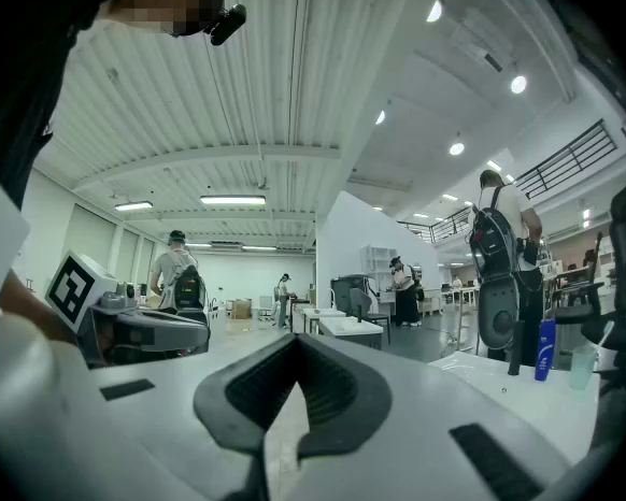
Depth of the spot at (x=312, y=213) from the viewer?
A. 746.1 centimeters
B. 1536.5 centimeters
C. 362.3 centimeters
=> C.
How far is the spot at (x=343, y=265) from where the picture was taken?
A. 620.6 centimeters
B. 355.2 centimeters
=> B.
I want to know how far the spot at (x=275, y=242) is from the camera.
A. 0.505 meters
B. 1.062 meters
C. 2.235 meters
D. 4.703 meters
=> D.
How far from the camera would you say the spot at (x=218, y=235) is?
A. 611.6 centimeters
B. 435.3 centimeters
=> B.
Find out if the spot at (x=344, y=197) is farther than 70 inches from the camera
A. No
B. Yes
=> B.
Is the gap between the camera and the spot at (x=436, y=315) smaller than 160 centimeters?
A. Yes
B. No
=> B.
